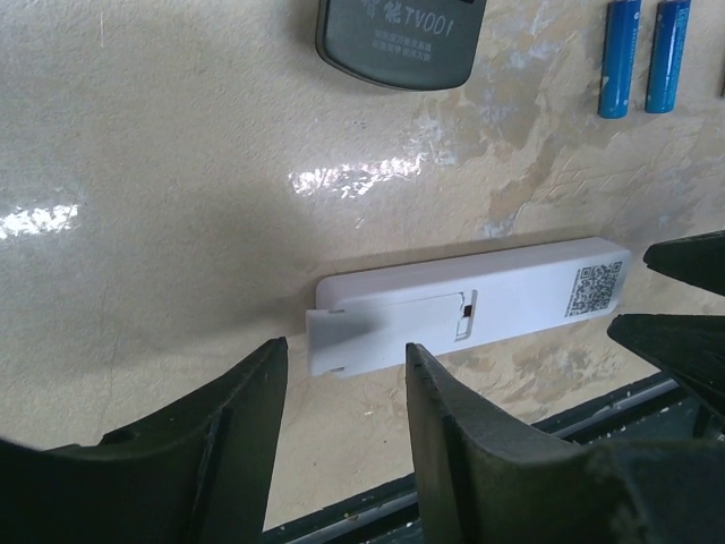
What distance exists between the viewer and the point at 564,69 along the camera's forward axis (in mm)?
171

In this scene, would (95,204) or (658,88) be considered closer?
(95,204)

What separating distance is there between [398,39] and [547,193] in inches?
4.29

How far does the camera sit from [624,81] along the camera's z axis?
172 millimetres

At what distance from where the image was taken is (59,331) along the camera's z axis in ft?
0.46

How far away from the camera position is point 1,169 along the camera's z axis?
0.385ft

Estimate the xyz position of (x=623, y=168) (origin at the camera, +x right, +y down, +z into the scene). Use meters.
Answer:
(0.120, -0.051, 0.206)

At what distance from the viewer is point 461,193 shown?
178 mm

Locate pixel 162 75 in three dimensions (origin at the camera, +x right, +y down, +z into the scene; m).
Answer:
(-0.058, -0.056, 0.122)

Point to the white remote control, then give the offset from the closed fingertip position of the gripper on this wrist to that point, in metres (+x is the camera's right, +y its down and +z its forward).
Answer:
(476, 312), offset (0.052, -0.009, 0.032)

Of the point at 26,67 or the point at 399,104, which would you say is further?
the point at 399,104

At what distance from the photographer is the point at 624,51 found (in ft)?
0.55

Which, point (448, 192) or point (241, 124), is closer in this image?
point (241, 124)

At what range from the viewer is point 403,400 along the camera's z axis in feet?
0.72

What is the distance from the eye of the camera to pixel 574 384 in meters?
0.27

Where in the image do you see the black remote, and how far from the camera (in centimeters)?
(397, 39), 11.7 centimeters

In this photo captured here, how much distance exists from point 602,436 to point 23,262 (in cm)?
34.4

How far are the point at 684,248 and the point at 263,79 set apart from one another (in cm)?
19.1
